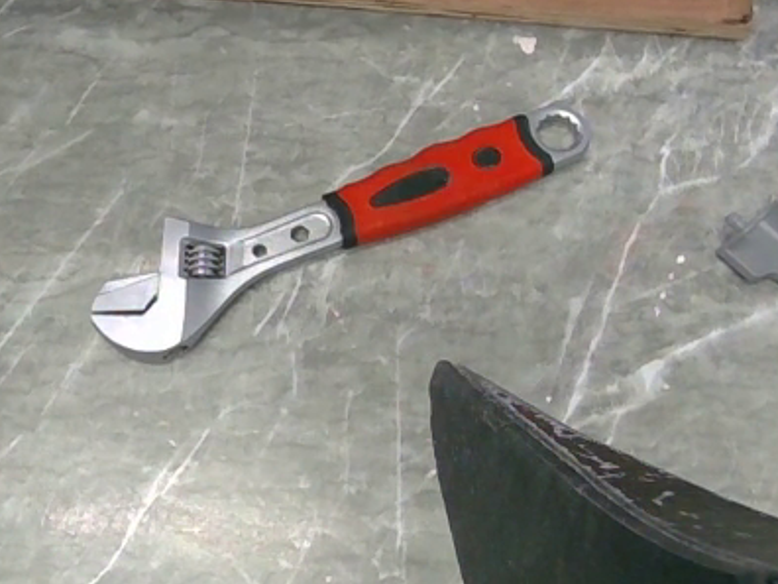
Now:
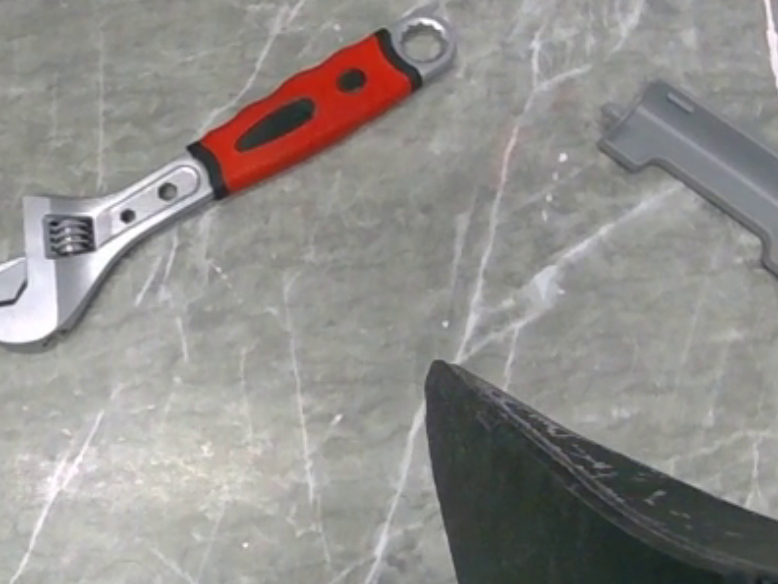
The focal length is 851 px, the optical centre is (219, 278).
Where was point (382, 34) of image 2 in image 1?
[520, 119]
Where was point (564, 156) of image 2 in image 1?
[682, 258]
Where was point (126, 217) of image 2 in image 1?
[258, 251]
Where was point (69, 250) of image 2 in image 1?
[200, 273]
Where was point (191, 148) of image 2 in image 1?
[327, 197]
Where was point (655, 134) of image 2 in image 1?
[775, 250]
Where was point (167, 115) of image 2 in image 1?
[307, 164]
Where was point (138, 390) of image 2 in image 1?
[245, 414]
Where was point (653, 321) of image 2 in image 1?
[755, 429]
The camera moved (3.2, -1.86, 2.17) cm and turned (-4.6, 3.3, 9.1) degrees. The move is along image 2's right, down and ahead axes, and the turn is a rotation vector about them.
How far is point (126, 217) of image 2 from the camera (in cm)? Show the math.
Same point in image 1: (258, 251)
Lens distortion: small
Corrected for the turn = (258, 251) rotated by (4.6, -3.3, -9.1) degrees = (199, 181)
Shift in x = 199 − 126 = 73 px
Pixels from centre = 199 − 219 = -20 px
Depth = (focal length × move right − pixels from centre × move ahead) ÷ shift = (851 × 3.2 − (-20) × 2.17) ÷ 73 = (2723.2 − (-43.4)) ÷ 73 = 2766.6 ÷ 73 = 37.9 cm
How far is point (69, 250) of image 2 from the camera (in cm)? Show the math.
Same point in image 1: (200, 273)
Lens distortion: small
Corrected for the turn = (200, 273) rotated by (4.6, -3.3, -9.1) degrees = (145, 212)
Shift in x = 145 − 69 = 76 px
Pixels from centre = 145 − 219 = -74 px
Depth = (focal length × move right − pixels from centre × move ahead) ÷ shift = (851 × 3.2 − (-74) × 2.17) ÷ 76 = (2723.2 − (-160.58)) ÷ 76 = 2883.78 ÷ 76 = 37.9 cm
